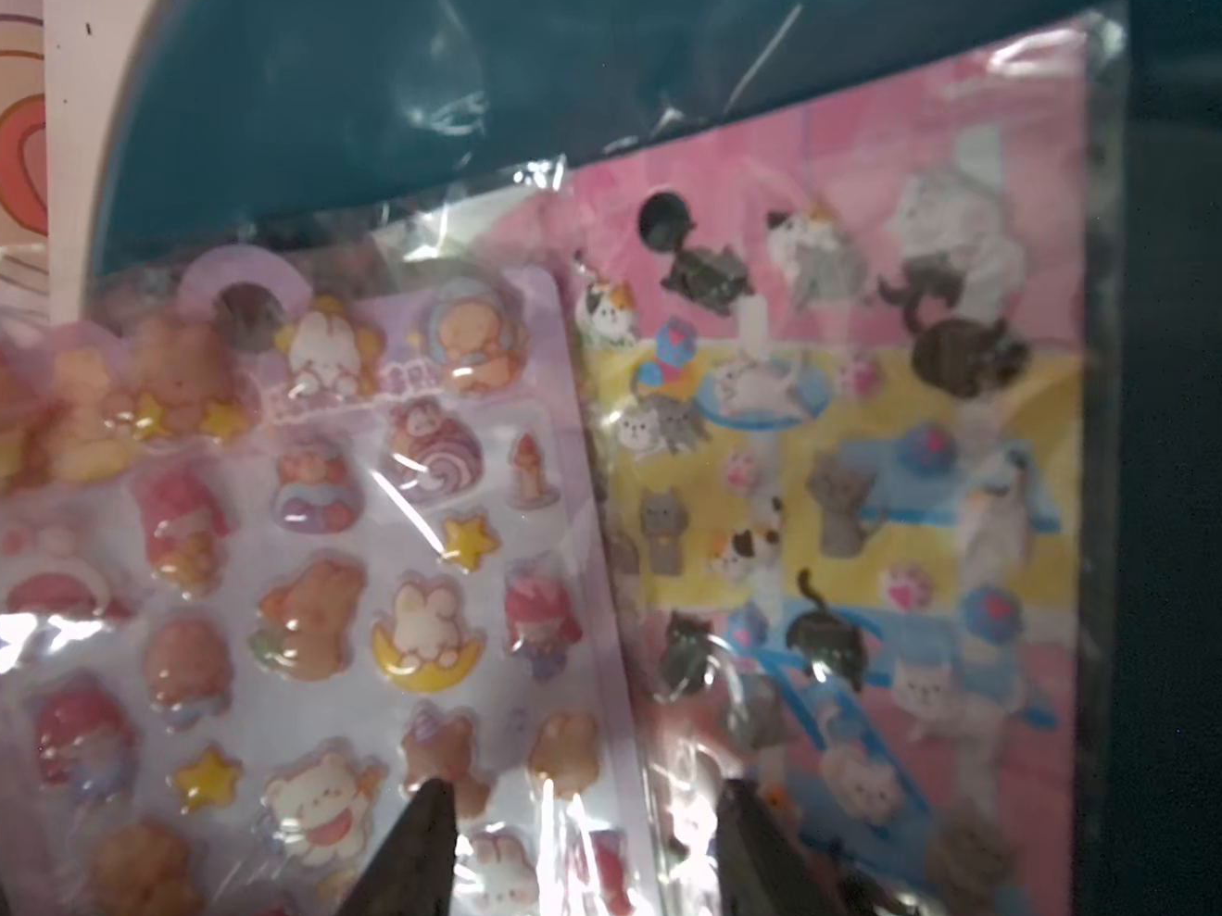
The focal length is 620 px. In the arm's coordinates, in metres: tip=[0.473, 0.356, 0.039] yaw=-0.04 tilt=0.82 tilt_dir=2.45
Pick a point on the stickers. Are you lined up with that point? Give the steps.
Stickers: pixel (346, 531)
Where the gripper would land if lowered straight down: (650, 772)
Offset right in the image ≈ -0.039 m
Offset up in the image ≈ 0.038 m
Image right, in the arm's axes = (cos(yaw), sin(yaw)) = (cos(-0.04), sin(-0.04)) = (0.999, -0.040)
Image up, in the arm's axes = (-sin(yaw), cos(yaw)) = (0.040, 0.999)
Move = offset right · image right + offset up · image up = -0.039 · (0.999, -0.040) + 0.038 · (0.040, 0.999) = (-0.037, 0.040) m
New position = tip + move = (0.473, 0.356) + (-0.037, 0.040) = (0.436, 0.396) m
Length of the move = √((-0.037)² + 0.040²) = 0.054 m
Lined up (within 0.02 m)? 0.054 ≥ 0.02, so no
